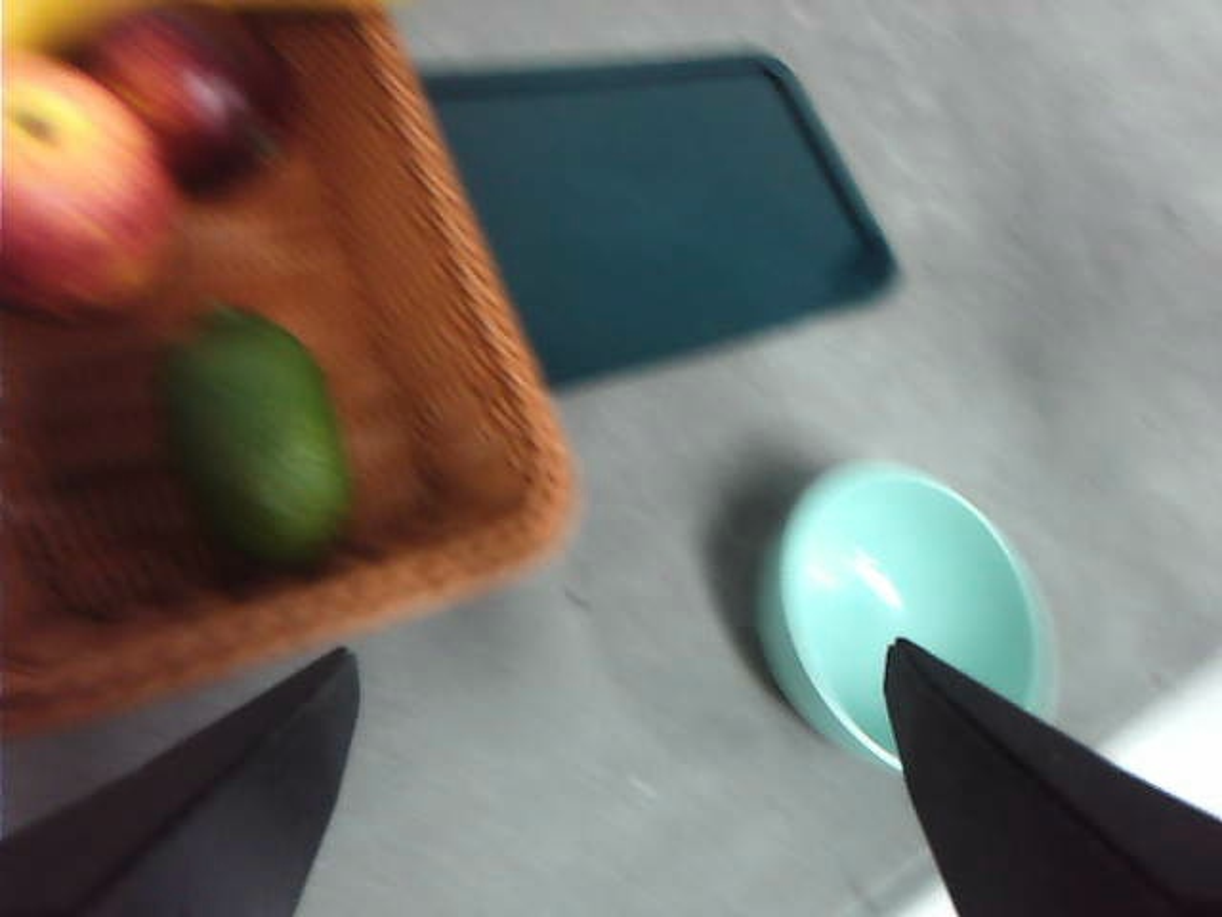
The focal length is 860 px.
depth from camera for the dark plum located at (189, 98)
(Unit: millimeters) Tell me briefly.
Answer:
It's about 297 mm away.
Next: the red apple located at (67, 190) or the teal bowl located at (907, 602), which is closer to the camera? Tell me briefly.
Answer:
The red apple, it seems.
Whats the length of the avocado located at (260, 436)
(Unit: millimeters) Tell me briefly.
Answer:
It's about 87 mm long.
